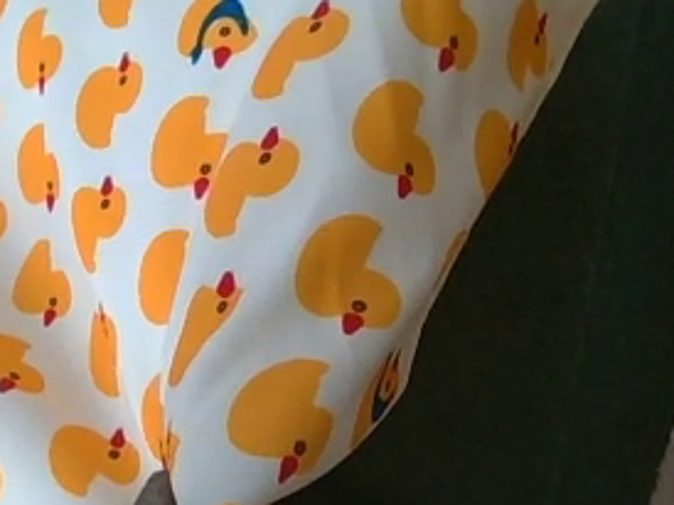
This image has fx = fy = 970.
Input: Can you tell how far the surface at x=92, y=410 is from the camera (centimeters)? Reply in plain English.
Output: From the lens, the surface at x=92, y=410 is about 16.6 cm away.
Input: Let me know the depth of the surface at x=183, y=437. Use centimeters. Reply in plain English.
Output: The depth of the surface at x=183, y=437 is 12.9 cm.
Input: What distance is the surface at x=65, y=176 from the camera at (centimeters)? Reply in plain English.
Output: The range from the camera to the surface at x=65, y=176 is 17.5 cm.
